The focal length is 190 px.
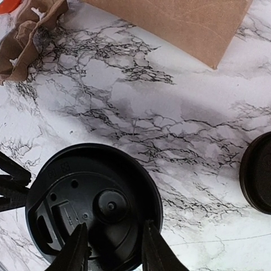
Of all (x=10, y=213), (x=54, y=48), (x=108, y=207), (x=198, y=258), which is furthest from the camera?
(x=54, y=48)

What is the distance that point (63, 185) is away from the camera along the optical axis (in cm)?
10.4

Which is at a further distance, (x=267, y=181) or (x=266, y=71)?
(x=266, y=71)

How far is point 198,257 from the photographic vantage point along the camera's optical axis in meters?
0.182

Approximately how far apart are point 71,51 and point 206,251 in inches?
13.01

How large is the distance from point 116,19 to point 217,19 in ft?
0.593

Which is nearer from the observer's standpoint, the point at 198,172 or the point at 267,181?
the point at 267,181

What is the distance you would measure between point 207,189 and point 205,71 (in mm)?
136

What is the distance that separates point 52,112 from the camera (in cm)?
26.0

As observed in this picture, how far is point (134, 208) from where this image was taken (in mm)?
93

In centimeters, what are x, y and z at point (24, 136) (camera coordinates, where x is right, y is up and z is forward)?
(-16.9, -0.2, 26.6)

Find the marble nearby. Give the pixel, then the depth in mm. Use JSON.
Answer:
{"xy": [208, 164], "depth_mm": 201}

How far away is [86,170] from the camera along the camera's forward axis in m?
0.102

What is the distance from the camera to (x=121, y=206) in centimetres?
9.6

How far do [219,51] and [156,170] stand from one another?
14.5cm

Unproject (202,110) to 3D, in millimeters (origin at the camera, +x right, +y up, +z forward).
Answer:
(76, 28, 212)

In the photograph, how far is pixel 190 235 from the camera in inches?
7.47

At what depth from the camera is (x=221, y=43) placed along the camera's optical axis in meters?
0.165
